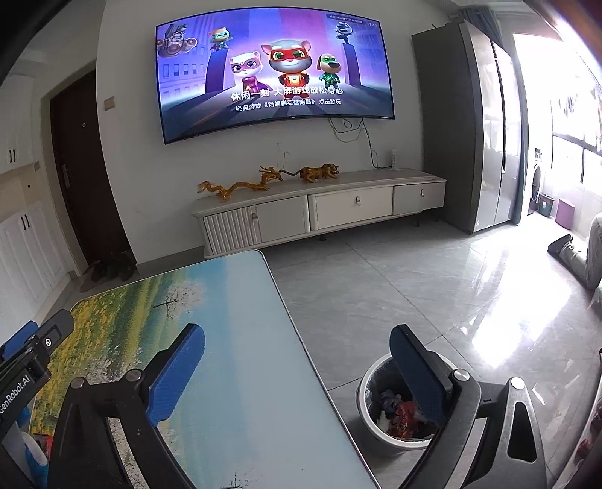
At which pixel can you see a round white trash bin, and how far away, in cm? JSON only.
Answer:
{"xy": [367, 391], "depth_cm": 41.5}

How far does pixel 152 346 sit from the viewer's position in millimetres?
309

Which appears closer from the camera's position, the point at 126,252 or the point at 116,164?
the point at 116,164

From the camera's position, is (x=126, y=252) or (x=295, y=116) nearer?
(x=295, y=116)

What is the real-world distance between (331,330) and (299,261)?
55.5cm

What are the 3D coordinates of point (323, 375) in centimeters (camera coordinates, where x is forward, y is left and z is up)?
(71.8, -8.9, -38.6)

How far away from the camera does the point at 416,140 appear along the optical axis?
1.58 m

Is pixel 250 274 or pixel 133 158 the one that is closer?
pixel 250 274

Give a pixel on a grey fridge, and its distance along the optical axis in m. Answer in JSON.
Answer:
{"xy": [466, 124], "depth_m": 1.101}

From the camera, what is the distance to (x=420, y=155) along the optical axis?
5.467 feet

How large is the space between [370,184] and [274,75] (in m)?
0.90

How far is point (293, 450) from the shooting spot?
178 mm

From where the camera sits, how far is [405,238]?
147.8 centimetres

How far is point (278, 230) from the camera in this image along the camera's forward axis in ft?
4.27

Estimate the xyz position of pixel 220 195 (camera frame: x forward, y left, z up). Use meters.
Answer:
(1.290, 0.460, 0.399)

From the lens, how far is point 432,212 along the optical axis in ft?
5.81

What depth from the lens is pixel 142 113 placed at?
3.103 feet

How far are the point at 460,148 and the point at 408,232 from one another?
0.81 m

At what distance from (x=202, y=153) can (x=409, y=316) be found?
140.6 cm
